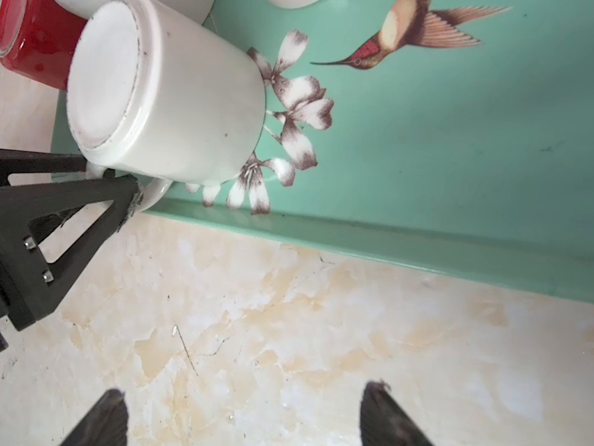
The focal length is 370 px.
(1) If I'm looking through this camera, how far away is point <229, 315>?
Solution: Roughly 22.9cm from the viewpoint.
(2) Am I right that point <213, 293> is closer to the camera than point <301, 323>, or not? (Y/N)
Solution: N
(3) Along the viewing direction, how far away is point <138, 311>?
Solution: Its depth is about 27.8cm.
